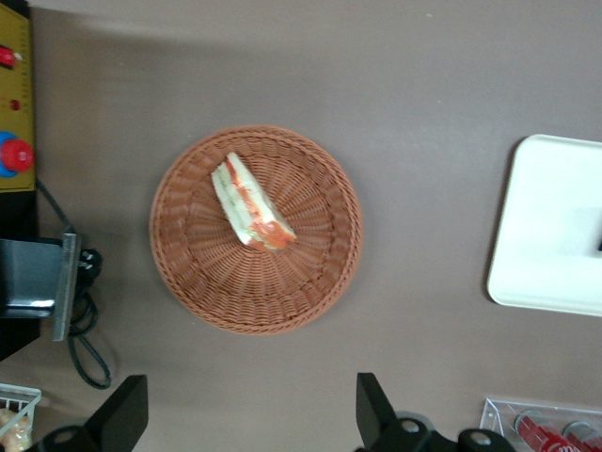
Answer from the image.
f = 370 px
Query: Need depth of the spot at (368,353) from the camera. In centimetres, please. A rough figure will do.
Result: ~59 centimetres
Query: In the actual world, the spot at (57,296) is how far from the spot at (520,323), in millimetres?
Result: ~691 millimetres
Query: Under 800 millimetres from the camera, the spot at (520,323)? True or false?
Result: true
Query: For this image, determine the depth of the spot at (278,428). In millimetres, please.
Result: ~605 millimetres
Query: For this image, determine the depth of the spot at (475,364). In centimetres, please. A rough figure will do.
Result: ~59 centimetres
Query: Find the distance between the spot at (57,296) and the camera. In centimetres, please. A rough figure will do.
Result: ~49 centimetres
